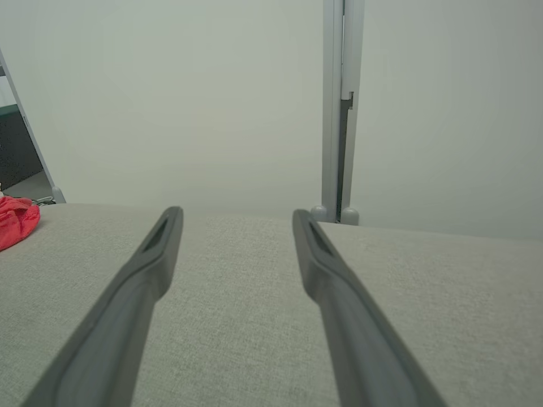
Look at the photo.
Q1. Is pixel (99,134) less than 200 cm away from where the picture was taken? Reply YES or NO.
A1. YES.

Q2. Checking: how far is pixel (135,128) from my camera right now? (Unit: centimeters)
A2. 74.0

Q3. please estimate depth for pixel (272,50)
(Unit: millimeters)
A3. 561

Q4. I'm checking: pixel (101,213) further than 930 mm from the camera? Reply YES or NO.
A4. NO.

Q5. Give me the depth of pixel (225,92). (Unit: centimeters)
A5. 62.5

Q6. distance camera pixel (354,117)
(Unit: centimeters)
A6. 58.2

